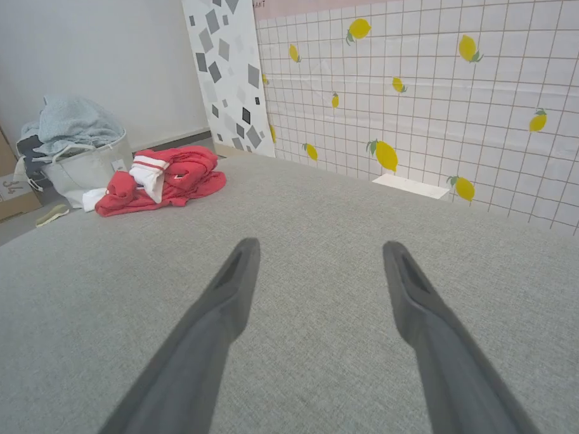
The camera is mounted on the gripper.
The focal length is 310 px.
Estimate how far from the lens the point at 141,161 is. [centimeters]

44.4 cm.

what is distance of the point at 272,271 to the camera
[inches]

11.2 in.

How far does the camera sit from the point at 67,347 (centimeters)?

25.6 cm.

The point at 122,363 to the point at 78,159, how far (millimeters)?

1384 mm.

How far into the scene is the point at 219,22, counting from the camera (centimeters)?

131.1 cm.

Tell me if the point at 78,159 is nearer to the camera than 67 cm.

No.

